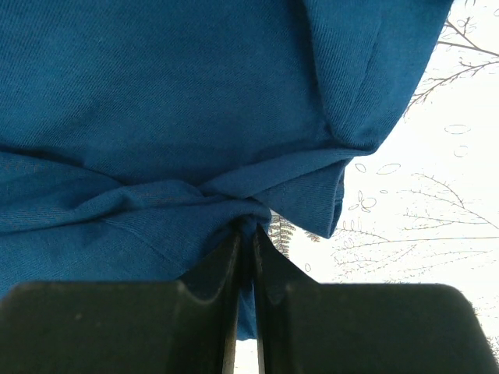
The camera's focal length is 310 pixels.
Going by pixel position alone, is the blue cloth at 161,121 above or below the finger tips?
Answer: above
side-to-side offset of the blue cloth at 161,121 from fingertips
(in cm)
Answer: 3.4 cm to the left
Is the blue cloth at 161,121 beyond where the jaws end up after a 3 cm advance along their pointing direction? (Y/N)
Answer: N
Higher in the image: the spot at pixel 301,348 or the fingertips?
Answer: the fingertips
